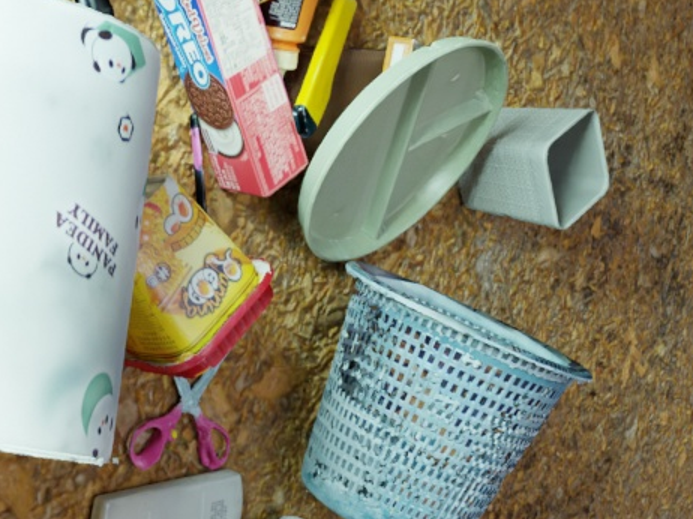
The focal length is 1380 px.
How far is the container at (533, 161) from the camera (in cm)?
129.5
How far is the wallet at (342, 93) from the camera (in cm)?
116.3
